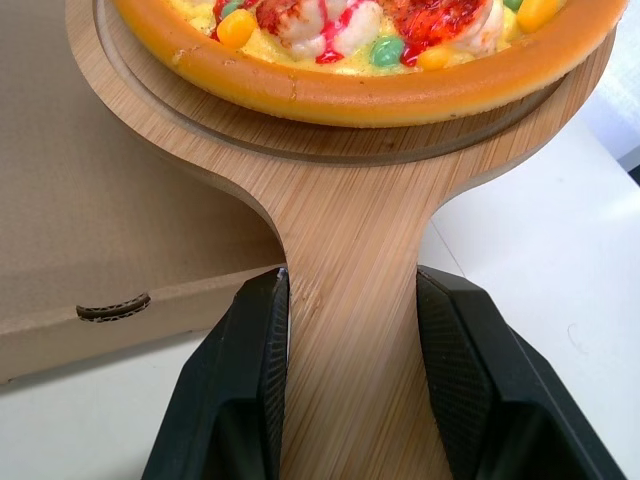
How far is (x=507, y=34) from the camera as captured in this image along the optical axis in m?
0.108

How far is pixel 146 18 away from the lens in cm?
10.6

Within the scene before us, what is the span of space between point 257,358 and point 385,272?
0.042 meters

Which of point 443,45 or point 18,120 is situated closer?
point 443,45

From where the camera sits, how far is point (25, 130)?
19.8 centimetres

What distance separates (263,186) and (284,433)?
6.1cm

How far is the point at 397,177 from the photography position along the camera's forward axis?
0.106 meters

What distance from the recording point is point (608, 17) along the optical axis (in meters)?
0.105

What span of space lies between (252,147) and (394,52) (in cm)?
4.6

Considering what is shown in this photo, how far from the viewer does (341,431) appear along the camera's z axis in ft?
0.264

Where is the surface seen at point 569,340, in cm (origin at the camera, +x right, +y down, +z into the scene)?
(16.5, 6.6, 25.6)

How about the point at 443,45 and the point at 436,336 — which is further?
the point at 443,45

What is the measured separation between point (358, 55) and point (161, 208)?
0.449 ft

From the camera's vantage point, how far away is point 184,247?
0.631ft

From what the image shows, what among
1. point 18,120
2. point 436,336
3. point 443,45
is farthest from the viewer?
point 18,120

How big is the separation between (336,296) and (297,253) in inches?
0.58

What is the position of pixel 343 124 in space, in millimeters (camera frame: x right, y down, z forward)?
(6, -28, 93)

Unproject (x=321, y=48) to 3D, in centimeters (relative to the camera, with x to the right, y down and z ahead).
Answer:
(0.0, -5.1, 10.3)

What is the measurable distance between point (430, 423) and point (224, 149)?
0.087m

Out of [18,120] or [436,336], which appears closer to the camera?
[436,336]

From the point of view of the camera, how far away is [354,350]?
3.39 inches

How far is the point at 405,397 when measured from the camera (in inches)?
3.26

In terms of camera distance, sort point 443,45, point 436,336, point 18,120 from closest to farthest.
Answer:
point 436,336, point 443,45, point 18,120
